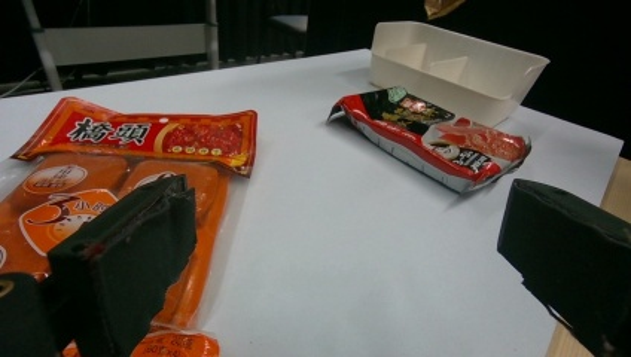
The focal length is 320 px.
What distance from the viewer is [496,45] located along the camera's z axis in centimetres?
49.9

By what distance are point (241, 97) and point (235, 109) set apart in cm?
3.8

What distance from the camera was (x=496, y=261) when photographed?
9.55 inches

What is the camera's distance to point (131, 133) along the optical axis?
29.8 cm

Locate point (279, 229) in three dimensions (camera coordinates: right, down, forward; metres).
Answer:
(-0.026, 0.038, 0.237)

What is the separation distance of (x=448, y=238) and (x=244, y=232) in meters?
0.159

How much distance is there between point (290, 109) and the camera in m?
0.417

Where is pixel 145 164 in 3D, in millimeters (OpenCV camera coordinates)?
(-131, -11, 248)

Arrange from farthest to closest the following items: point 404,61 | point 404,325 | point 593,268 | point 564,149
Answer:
1. point 404,61
2. point 564,149
3. point 404,325
4. point 593,268

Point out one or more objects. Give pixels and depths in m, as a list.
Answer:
- tray [476, 75]: 0.530 m

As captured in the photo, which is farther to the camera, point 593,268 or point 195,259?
point 195,259

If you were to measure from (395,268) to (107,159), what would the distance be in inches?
9.05

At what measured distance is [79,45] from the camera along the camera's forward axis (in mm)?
1394

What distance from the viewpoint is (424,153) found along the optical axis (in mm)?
313

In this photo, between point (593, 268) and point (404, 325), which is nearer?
point (593, 268)

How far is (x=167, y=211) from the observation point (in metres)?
0.072

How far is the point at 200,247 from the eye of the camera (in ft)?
0.667

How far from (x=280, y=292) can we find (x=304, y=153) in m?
0.166
